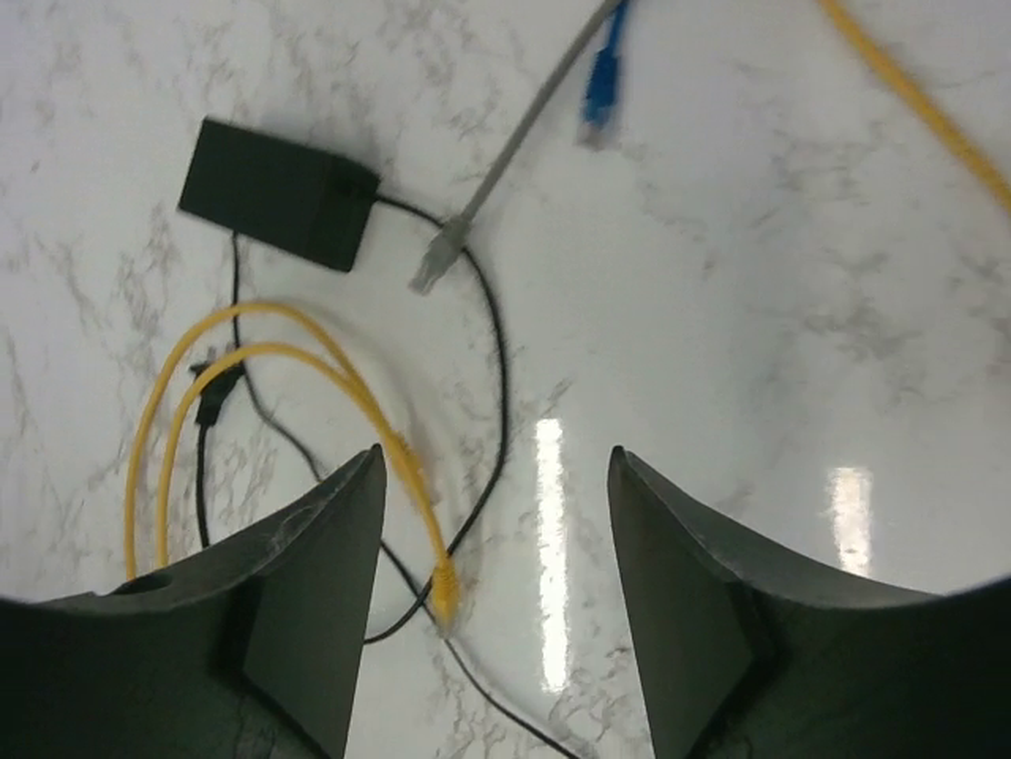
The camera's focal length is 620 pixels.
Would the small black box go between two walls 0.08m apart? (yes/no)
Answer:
Yes
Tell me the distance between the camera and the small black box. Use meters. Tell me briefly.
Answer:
About 0.316m from the camera.
